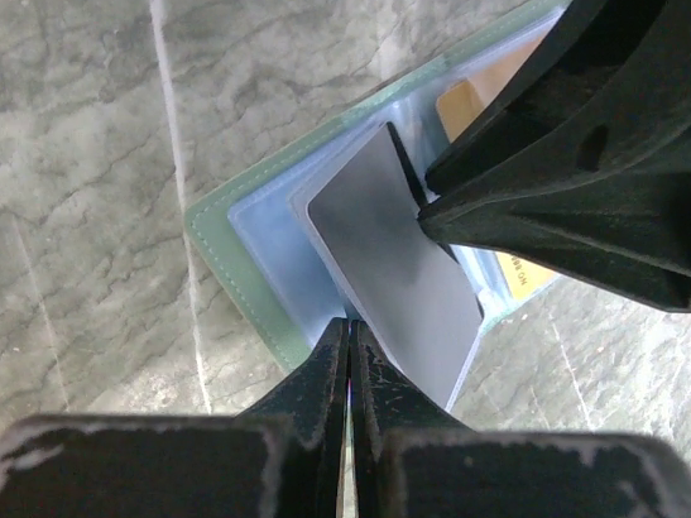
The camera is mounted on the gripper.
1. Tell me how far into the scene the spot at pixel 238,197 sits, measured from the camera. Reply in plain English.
The spot at pixel 238,197 sits 15.1 centimeters from the camera.
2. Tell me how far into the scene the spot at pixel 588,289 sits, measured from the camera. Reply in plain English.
The spot at pixel 588,289 sits 22.2 centimeters from the camera.
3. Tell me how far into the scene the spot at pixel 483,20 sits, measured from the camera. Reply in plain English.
The spot at pixel 483,20 sits 17.0 centimeters from the camera.
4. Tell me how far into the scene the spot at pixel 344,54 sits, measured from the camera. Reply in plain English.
The spot at pixel 344,54 sits 15.4 centimeters from the camera.
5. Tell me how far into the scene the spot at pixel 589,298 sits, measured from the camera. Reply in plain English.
The spot at pixel 589,298 sits 22.3 centimeters from the camera.
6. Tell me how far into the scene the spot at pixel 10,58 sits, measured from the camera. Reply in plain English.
The spot at pixel 10,58 sits 12.2 centimeters from the camera.
